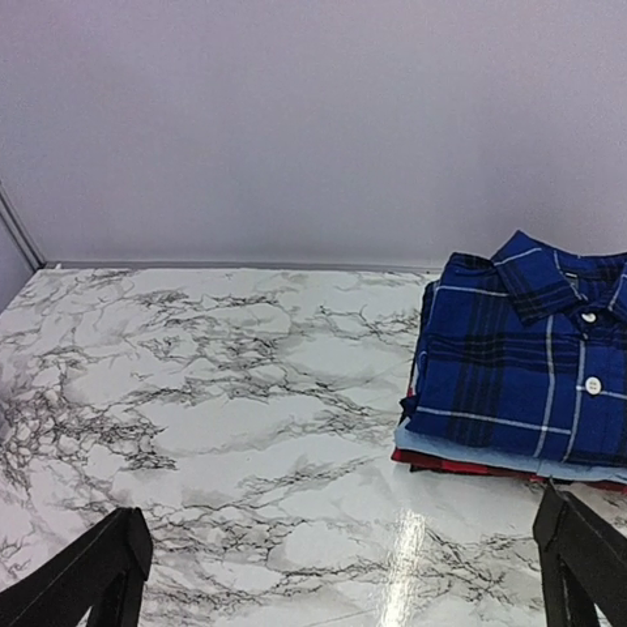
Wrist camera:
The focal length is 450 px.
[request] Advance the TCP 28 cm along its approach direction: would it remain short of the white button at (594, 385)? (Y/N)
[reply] N
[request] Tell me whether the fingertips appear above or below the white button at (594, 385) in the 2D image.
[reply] below
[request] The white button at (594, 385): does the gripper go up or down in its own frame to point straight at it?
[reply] down
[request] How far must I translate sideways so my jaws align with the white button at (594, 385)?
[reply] 18.8 cm to the right
